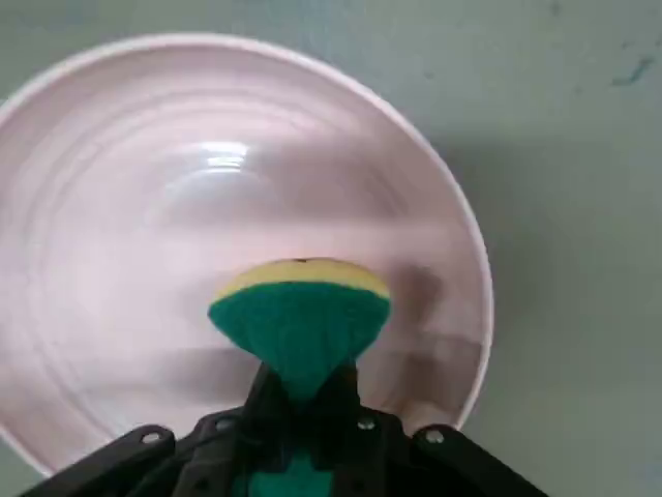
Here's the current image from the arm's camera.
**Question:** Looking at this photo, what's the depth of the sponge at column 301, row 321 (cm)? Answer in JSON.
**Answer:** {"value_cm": 13.2}

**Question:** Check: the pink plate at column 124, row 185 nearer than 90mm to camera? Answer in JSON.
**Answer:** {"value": false}

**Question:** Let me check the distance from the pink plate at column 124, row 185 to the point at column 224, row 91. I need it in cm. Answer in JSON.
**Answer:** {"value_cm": 5.3}

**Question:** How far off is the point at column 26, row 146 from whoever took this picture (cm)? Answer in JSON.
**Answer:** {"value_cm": 13.5}

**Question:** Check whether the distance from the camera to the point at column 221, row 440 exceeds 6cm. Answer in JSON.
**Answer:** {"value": true}

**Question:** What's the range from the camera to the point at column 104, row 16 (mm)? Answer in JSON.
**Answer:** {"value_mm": 138}

